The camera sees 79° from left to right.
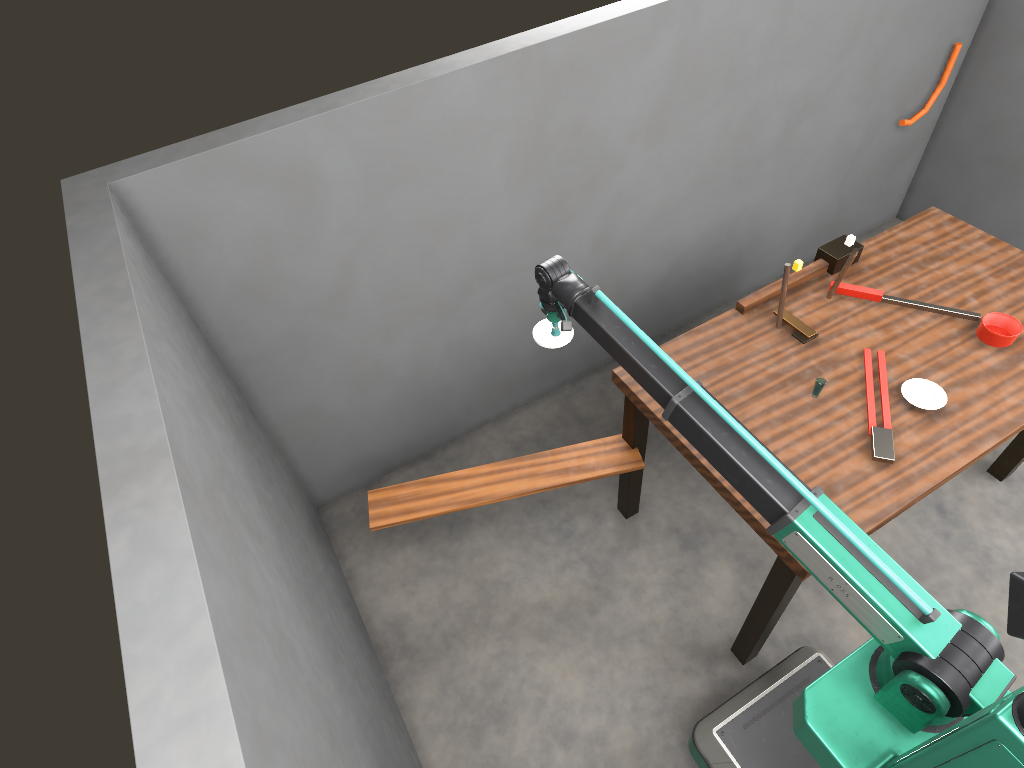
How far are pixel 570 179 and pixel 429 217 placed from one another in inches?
20.74

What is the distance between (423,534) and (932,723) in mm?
1739

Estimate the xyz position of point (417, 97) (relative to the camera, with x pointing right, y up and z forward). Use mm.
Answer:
(-256, 775, 1690)

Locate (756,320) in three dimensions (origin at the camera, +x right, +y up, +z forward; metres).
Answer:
(0.761, 0.198, 1.943)

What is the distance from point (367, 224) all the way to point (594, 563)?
4.690ft

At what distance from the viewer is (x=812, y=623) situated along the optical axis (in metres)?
2.101

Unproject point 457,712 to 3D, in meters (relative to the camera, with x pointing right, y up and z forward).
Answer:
(-0.176, -1.063, 2.021)

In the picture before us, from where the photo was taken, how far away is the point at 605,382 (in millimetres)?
2884

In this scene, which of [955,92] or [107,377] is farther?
[955,92]

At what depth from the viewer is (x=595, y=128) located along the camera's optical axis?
2.055 meters

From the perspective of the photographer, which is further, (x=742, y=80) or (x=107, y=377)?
(x=742, y=80)

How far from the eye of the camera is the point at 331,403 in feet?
7.350

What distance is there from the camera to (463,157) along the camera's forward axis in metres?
1.877

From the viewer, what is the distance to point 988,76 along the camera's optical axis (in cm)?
279.3

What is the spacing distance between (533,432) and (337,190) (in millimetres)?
1373

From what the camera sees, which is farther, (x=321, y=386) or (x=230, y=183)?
(x=321, y=386)

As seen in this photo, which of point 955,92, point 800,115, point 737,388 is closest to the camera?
point 737,388

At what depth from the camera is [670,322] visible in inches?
118.61

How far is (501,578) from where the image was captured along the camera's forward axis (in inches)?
90.81

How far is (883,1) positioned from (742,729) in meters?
2.587

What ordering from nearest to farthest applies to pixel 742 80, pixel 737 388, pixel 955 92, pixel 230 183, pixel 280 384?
pixel 230 183, pixel 737 388, pixel 280 384, pixel 742 80, pixel 955 92

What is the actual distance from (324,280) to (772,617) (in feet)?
5.320

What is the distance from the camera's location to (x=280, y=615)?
1075 millimetres
